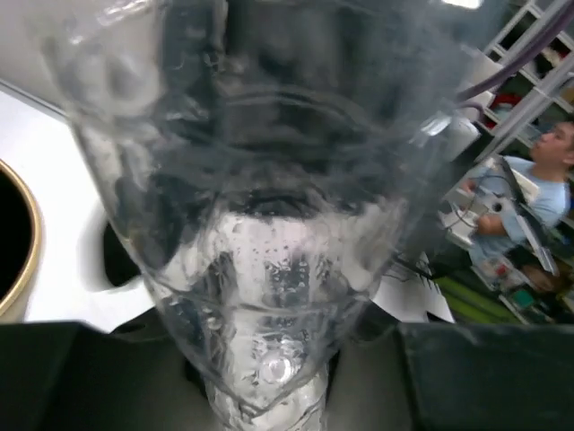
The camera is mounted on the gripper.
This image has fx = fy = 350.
Q: What's the z-distance of the spot at pixel 8,278 from the camera?
A: roughly 0.301 meters
Q: From where this photo was taken, how far away is the spot at pixel 117,397?
A: roughly 0.061 meters
Q: Let me check the distance from the spot at pixel 129,410 to the spot at pixel 22,19.
A: roughly 0.904 meters
Q: Does the camera see the spot at pixel 399,295 at a greater distance than the spot at pixel 71,285?
A: yes
Q: Measure the straight-line distance from the spot at pixel 117,397 to the spot at pixel 399,295.
A: roughly 0.943 meters
Q: More than 0.12 meters between the camera and the spot at pixel 129,410?
A: no
Q: Please tell me the depth of the spot at pixel 22,19 as seen from the camera.
A: roughly 0.687 meters
Q: what is distance of the spot at pixel 60,146 to the camera
A: roughly 0.657 meters
